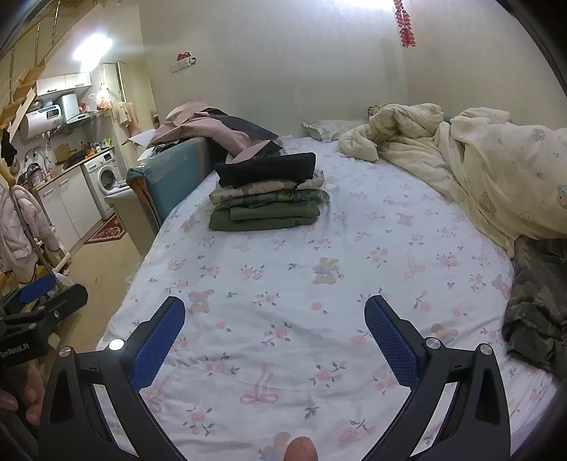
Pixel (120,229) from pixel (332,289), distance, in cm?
about 221.5 cm
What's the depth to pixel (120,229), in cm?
about 181.4 cm
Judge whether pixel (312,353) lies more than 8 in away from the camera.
yes
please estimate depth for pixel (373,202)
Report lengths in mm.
about 579 mm
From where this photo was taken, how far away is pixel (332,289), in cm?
about 37.3 cm
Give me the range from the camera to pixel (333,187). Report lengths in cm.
about 68.2 cm
